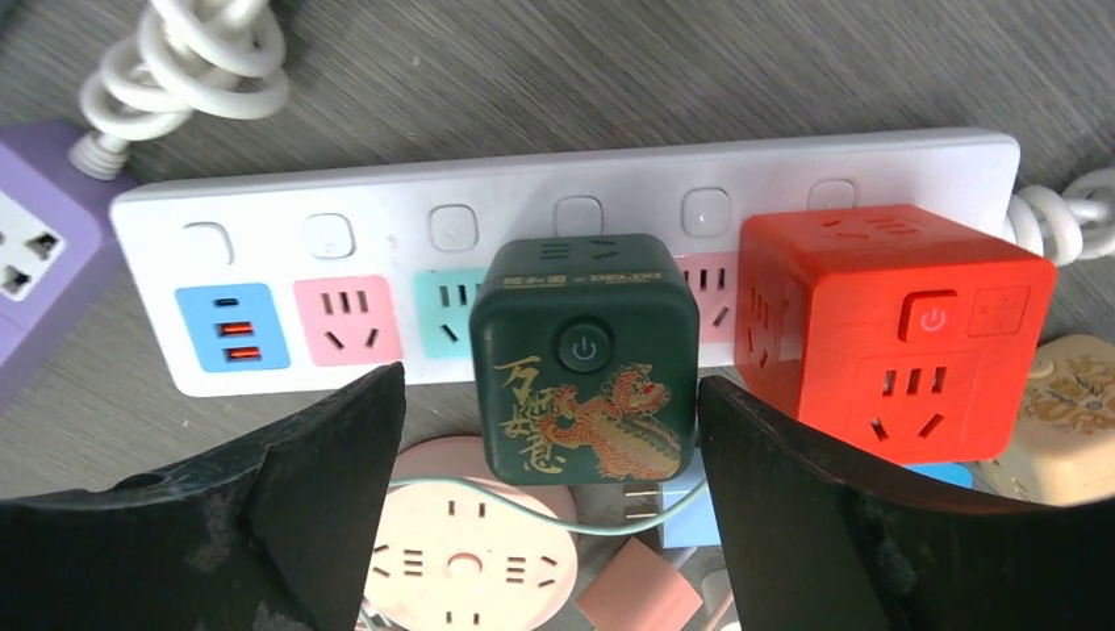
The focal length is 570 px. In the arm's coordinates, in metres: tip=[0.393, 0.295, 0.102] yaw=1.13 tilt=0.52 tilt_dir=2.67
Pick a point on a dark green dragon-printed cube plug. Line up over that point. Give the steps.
Dark green dragon-printed cube plug: at (585, 355)
Where the gripper would land: (548, 381)
Error right in the image ≈ 0.009 m
Error up in the image ≈ 0.010 m
Image right, in the arm's axes = (cos(yaw), sin(yaw)) = (cos(1.13), sin(1.13)) = (0.427, 0.904)
Image up, in the arm's axes = (-sin(yaw), cos(yaw)) = (-0.904, 0.427)
Move = error right · image right + error up · image up = 0.009 · (0.427, 0.904) + 0.010 · (-0.904, 0.427) = (-0.005, 0.012) m
Goal = tip + move = (0.393, 0.295) + (-0.005, 0.012) = (0.388, 0.307) m
Length of the move = √((-0.005)² + 0.012²) = 0.013 m
Lined up already (within 0.02 m)? 0.013 < 0.02, so yes
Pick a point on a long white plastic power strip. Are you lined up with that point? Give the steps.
Long white plastic power strip: at (789, 164)
Where the gripper would land: (548, 381)
Error right in the image ≈ 0.077 m
Error up in the image ≈ 0.050 m
Image right, in the arm's axes = (cos(yaw), sin(yaw)) = (cos(1.13), sin(1.13)) = (0.427, 0.904)
Image up, in the arm's axes = (-sin(yaw), cos(yaw)) = (-0.904, 0.427)
Move = error right · image right + error up · image up = 0.077 · (0.427, 0.904) + 0.050 · (-0.904, 0.427) = (-0.012, 0.091) m
Goal = tip + move = (0.393, 0.295) + (-0.012, 0.091) = (0.381, 0.386) m
Length of the move = √((-0.012)² + 0.091²) = 0.092 m
Lined up (within 0.02 m)? 0.092 ≥ 0.02, so no
